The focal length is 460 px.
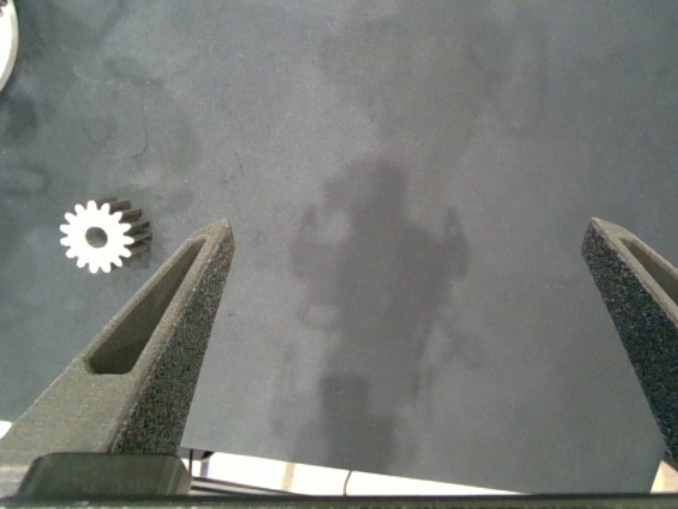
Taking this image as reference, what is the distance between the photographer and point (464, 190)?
1.111 ft

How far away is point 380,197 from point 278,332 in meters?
0.133

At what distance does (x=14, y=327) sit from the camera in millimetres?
376

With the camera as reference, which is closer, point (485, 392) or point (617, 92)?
point (617, 92)

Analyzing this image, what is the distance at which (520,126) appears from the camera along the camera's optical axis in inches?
12.89

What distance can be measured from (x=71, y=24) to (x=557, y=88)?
346 millimetres

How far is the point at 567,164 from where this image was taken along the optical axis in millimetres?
331

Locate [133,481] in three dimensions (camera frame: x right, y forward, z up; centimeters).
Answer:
(-2.8, 6.4, -3.1)

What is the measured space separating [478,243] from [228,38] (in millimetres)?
234

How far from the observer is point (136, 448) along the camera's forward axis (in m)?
0.075

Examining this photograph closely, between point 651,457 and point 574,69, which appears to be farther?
point 651,457

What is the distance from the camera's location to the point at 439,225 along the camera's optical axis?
1.130 ft

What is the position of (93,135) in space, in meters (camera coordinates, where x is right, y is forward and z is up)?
(-0.178, 0.344, 0.087)

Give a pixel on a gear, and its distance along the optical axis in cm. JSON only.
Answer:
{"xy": [106, 235], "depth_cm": 34.3}

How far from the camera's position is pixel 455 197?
0.340 m

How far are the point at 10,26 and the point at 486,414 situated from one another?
45.2 centimetres

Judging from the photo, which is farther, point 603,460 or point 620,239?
point 603,460

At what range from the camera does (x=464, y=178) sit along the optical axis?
337mm
